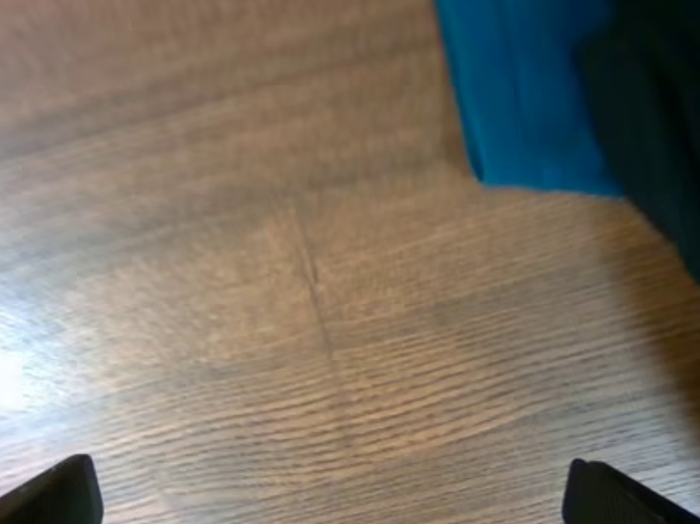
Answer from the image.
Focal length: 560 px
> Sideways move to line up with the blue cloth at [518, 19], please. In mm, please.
right by 60 mm
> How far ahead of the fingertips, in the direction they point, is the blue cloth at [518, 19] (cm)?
about 14.2 cm
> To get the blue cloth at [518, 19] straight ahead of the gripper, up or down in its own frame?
up
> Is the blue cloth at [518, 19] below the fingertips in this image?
no
